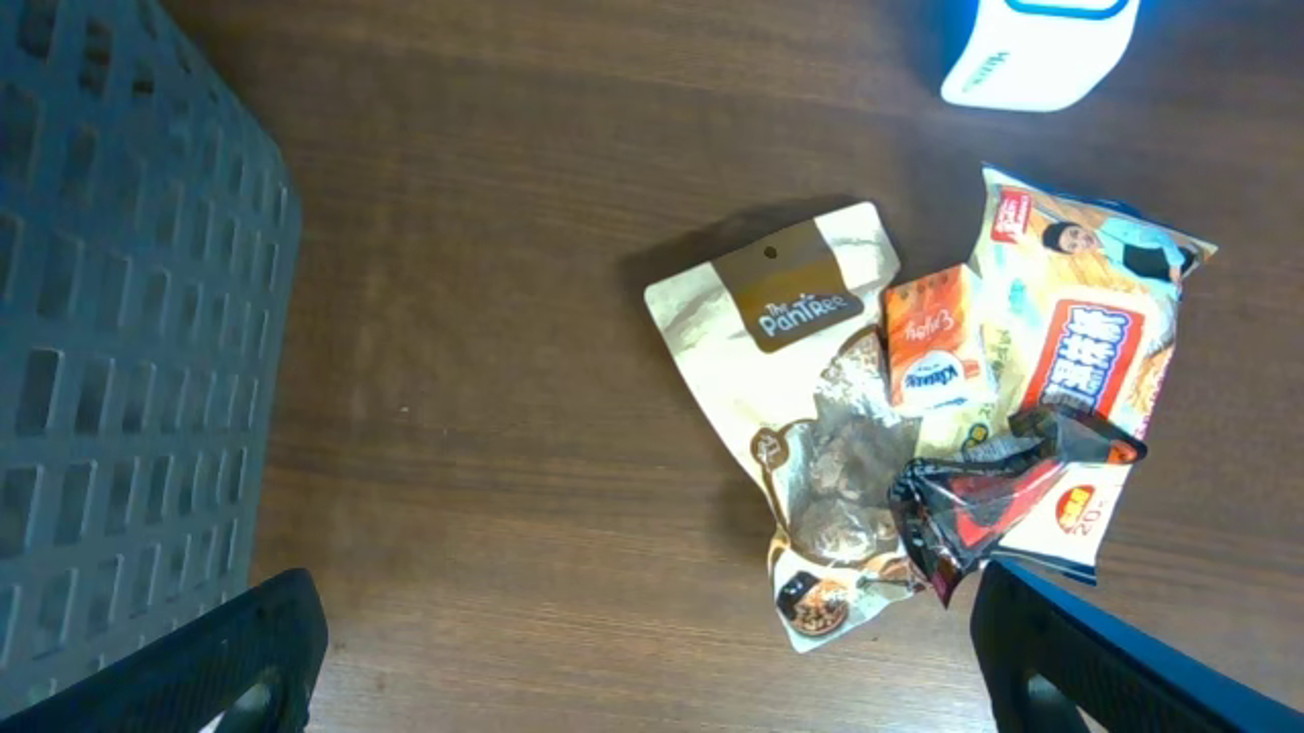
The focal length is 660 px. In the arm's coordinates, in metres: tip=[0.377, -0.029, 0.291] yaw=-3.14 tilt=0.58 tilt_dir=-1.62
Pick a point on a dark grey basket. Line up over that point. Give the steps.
Dark grey basket: at (147, 194)
Going straight down, the gripper lands at: (630, 487)
Error right in the image ≈ -0.189 m
Error up in the image ≈ 0.116 m
Image right, in the arm's axes = (cos(yaw), sin(yaw)) = (cos(-3.14), sin(-3.14)) = (-1.000, -0.002)
Image up, in the arm's axes = (-sin(yaw), cos(yaw)) = (0.002, -1.000)
Move = error right × image right + error up × image up = -0.189 × (-1.000, -0.002) + 0.116 × (0.002, -1.000) = (0.189, -0.116) m
Goal = tip + move = (0.377, -0.029) + (0.189, -0.116) = (0.566, -0.145) m
Length of the move = √(0.189² + (-0.116)²) = 0.222 m
Lined up before the move (within 0.02 m)? 0.222 ≥ 0.02, so no
